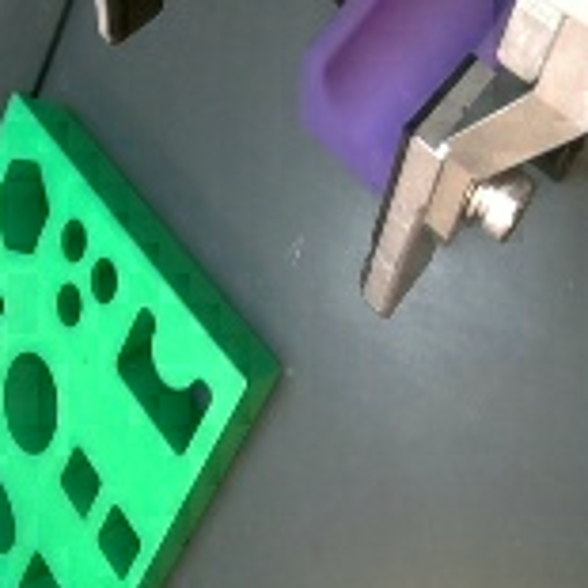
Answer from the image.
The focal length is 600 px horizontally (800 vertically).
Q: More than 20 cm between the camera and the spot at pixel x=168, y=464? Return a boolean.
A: True
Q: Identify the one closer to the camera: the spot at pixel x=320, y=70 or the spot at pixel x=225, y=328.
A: spot at pixel x=320, y=70
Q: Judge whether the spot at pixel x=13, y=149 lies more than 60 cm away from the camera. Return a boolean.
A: False
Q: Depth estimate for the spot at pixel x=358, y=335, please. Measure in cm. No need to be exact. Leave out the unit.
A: 35
